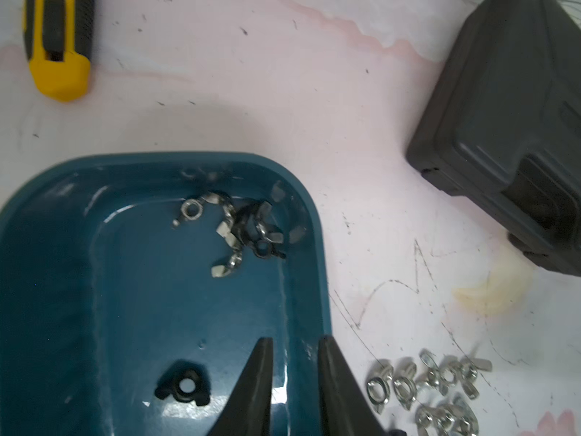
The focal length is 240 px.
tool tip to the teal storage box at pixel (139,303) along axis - 7.1 cm
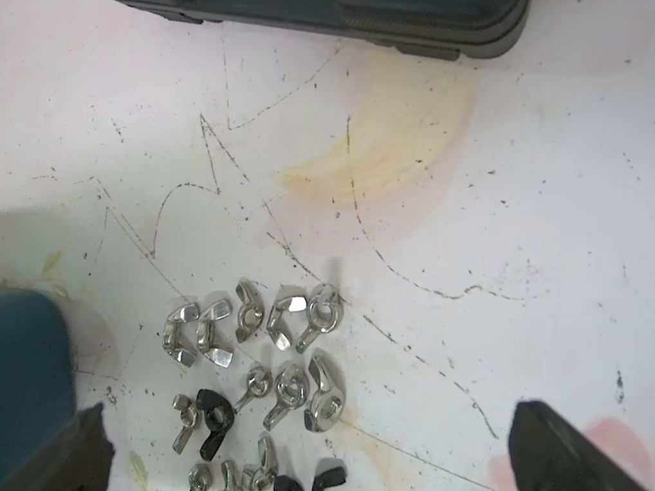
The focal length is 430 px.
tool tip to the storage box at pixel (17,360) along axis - 15.3 cm
